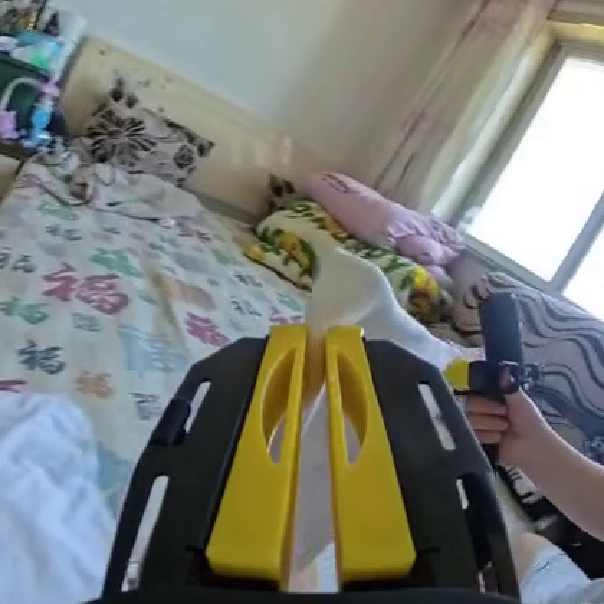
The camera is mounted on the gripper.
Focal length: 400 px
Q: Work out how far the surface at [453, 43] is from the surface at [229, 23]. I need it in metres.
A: 1.45m
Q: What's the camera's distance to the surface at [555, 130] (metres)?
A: 1.99m
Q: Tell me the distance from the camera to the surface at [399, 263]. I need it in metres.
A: 1.70m
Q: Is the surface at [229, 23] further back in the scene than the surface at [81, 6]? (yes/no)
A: yes
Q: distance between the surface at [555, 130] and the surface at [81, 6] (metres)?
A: 2.72m
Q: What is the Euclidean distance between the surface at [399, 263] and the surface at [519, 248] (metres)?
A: 0.89m
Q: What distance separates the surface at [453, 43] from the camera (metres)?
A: 2.26m
